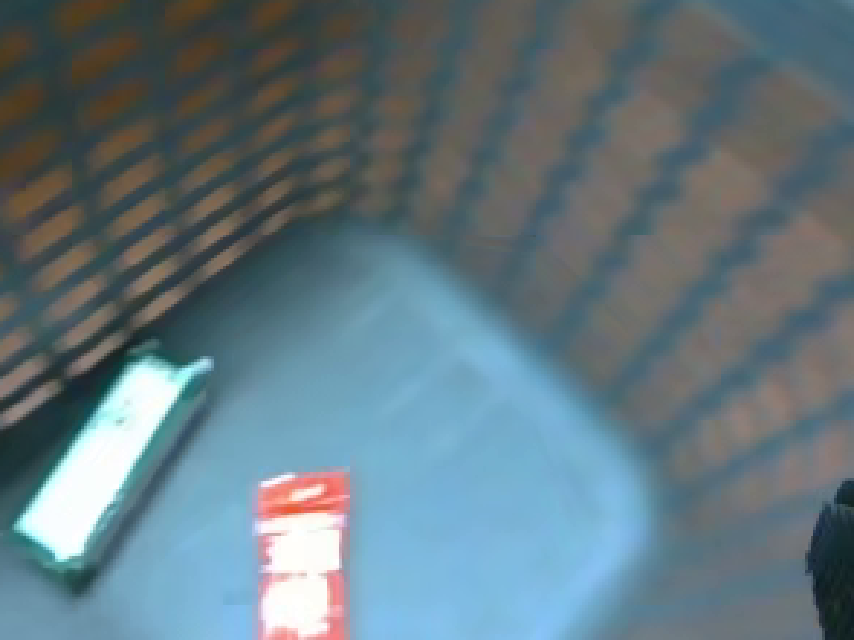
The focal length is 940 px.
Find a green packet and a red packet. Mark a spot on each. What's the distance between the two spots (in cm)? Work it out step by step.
Green packet: at (149, 412), depth ≈ 41.0 cm
Red packet: at (302, 514), depth ≈ 41.2 cm
Difference across the image ≈ 8.0 cm
Depth difference = 41.2 - 41.0 = 0.2 cm
Straight-line distance = sqrt(difference across the image^2 + depth difference^2) = sqrt(8.0^2 + 0.2^2) = 8.0 cm
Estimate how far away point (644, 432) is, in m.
0.421
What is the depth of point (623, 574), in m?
0.406
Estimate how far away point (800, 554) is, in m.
0.329
